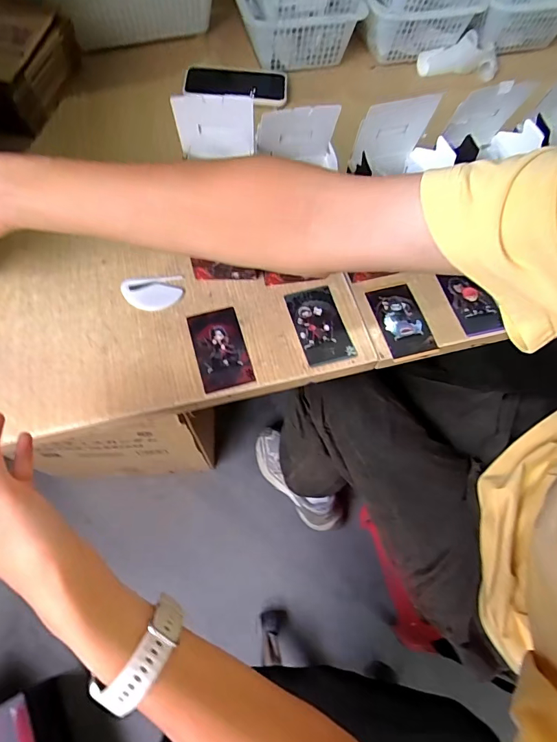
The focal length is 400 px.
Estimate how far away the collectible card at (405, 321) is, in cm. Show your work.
Opposite edges: (385, 288), (415, 354)
Real span ≈ 8.9 cm
Span in pixels = √((415 − 385)² + (354 − 288)²) = 72 px
Distance from the camera = focal length × real span / span in pixels = 400 × 8.9 / 72 = 49.4 cm
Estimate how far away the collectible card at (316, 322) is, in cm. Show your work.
Opposite edges: (308, 290), (335, 362)
Real span ≈ 9.3 cm
Span in pixels = √((335 − 308)² + (362 − 290)²) = 77 px
Distance from the camera = focal length × real span / span in pixels = 400 × 9.3 / 77 = 48.3 cm
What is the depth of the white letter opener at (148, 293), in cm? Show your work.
Opposite edges: (121, 294), (184, 289)
Real span ≈ 7.8 cm
Span in pixels = √((184 − 121)² + (294 − 289)²) = 63 px
Distance from the camera = focal length × real span / span in pixels = 400 × 7.8 / 63 = 49.5 cm
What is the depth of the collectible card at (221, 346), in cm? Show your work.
Opposite edges: (211, 311), (230, 389)
Real span ≈ 9.3 cm
Span in pixels = √((230 − 211)² + (389 − 311)²) = 80 px
Distance from the camera = focal length × real span / span in pixels = 400 × 9.3 / 80 = 46.5 cm
